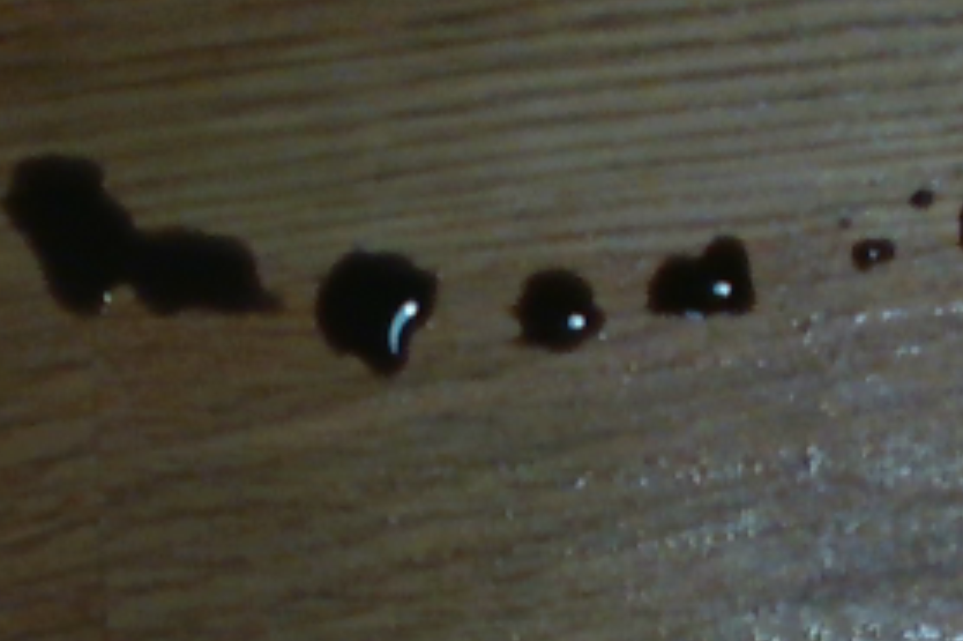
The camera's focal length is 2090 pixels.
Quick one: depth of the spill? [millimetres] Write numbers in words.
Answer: Two hundred seven millimetres
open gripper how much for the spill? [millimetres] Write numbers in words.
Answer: Eleven millimetres
